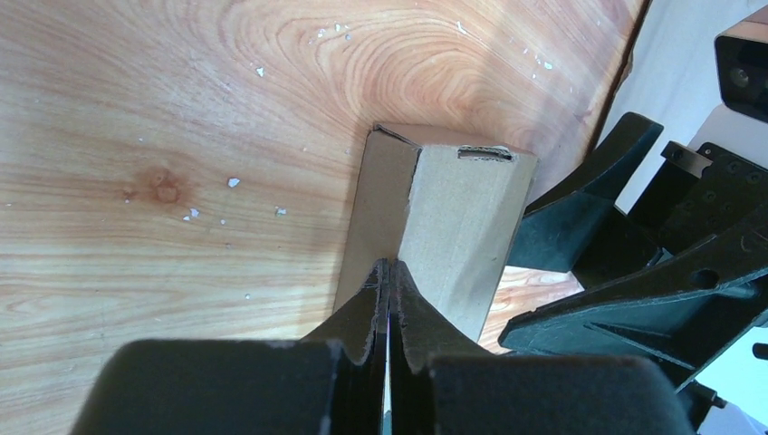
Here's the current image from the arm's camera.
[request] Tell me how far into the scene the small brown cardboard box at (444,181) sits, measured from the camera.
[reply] around 0.146 metres
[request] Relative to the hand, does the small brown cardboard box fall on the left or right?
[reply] right
